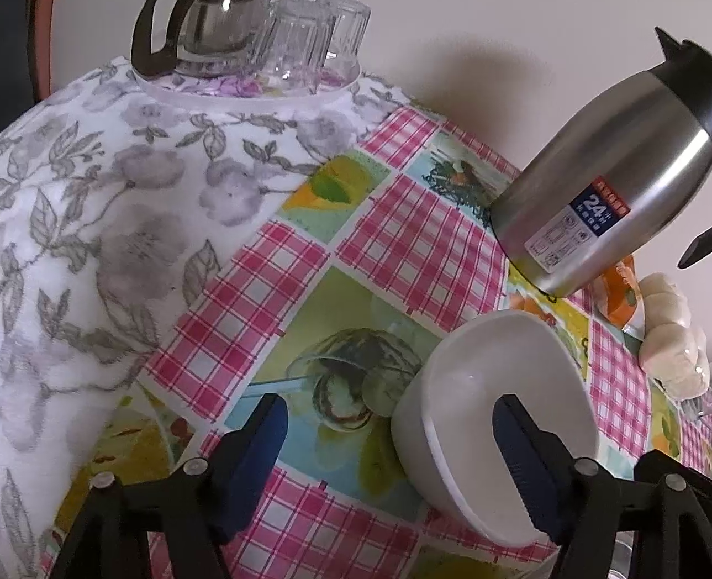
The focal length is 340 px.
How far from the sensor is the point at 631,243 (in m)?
0.21

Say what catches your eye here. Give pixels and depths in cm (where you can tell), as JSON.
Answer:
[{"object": "glass coffee pot", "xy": [207, 25]}, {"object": "round tray", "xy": [257, 91], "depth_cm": 28.0}, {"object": "orange packet", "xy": [621, 290], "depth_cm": 27.5}, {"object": "desk", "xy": [301, 274], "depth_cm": 20.3}, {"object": "steel thermos jug", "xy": [610, 196], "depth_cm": 19.2}, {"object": "square white bowl", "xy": [464, 419], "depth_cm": 19.1}]

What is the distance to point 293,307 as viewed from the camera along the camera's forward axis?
19.2 cm

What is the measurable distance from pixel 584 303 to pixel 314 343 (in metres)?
0.29

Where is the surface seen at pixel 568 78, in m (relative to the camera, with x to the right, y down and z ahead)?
(0.250, -0.268, 0.296)

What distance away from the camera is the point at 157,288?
170 mm

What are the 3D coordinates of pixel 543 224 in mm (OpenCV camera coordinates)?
(153, -56, 245)

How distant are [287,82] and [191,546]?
13.48 inches

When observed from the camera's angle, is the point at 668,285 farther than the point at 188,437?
Yes

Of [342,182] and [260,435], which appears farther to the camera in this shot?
[342,182]

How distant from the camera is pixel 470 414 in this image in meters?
0.19

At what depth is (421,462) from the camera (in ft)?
0.42

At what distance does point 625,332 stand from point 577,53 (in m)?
0.34

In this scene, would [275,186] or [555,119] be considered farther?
[555,119]

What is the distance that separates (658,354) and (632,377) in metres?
0.04

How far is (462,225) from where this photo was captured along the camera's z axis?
11.21 inches

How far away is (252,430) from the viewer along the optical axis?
0.08 meters

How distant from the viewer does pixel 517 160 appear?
40.2 centimetres
